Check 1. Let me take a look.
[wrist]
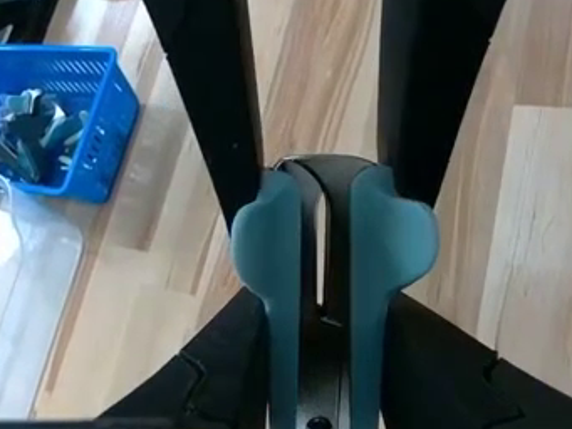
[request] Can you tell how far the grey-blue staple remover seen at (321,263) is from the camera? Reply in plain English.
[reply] The camera is 0.093 metres from the grey-blue staple remover seen at (321,263).
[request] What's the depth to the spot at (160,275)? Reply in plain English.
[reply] 0.377 metres or so.
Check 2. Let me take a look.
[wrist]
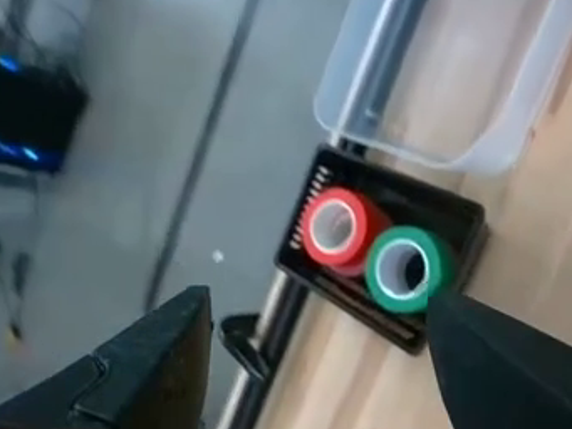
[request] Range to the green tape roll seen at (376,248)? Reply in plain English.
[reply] It's roughly 0.407 metres from the lens.
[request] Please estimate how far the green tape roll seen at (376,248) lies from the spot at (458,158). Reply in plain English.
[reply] About 0.099 metres, straight-line.
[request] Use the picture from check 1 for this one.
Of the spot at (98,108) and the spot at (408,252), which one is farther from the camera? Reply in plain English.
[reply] The spot at (98,108) is further away.
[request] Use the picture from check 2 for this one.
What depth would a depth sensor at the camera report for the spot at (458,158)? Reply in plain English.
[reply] 0.429 metres.
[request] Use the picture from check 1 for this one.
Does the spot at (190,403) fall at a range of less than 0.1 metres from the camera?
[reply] yes
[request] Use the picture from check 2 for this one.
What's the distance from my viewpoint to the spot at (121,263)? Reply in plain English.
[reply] I'd say 2.378 metres.
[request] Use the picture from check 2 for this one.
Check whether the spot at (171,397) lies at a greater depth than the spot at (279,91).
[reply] no
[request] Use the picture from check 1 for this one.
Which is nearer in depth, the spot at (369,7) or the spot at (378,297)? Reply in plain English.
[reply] The spot at (378,297), I think.
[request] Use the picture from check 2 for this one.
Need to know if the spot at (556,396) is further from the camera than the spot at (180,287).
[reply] no
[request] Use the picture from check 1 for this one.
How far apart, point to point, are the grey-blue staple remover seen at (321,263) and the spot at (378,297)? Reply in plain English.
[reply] ~0.011 metres
